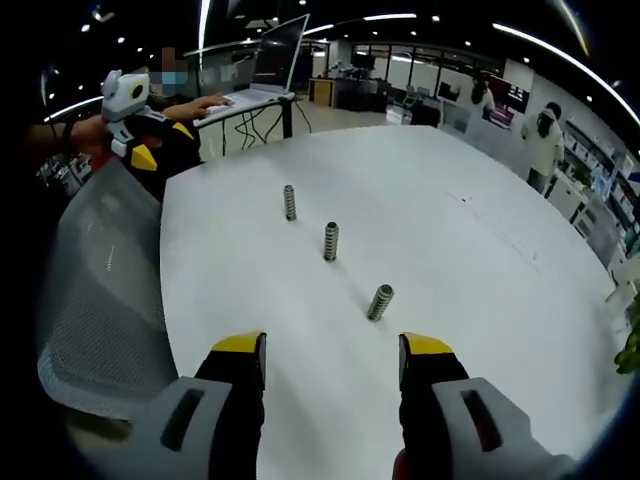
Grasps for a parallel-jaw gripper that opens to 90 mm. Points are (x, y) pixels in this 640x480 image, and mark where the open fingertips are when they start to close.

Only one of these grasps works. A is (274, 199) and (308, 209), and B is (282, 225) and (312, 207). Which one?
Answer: A

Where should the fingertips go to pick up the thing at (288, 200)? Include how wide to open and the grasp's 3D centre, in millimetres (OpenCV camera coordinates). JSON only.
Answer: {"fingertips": [[278, 205], [302, 203]], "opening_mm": 36, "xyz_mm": [-57, -60, 310]}

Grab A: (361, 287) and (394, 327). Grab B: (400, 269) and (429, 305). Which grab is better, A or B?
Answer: A

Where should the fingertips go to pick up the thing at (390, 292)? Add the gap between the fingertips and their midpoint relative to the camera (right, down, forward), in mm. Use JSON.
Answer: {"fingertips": [[373, 292], [383, 320]], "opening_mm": 33, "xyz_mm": [50, 62, 202]}

